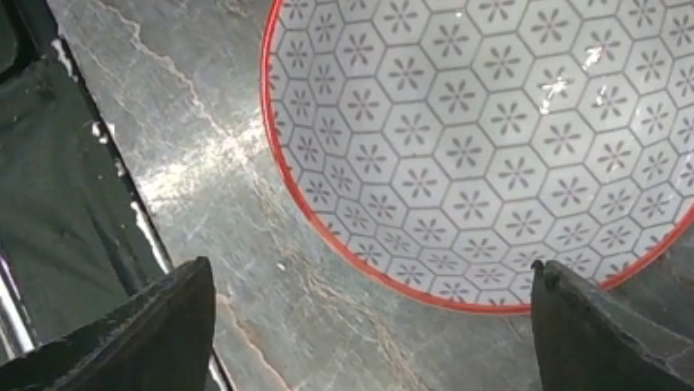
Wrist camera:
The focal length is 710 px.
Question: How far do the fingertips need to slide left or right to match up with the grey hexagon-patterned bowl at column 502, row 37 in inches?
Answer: It's 1.6 in to the right.

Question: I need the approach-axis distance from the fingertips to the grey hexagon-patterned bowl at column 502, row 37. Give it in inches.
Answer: Looks like 3.7 in.

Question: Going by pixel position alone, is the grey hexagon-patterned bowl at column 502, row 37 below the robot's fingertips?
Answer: No.

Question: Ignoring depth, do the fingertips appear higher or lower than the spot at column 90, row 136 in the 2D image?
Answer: The fingertips are lower in the 2D image.

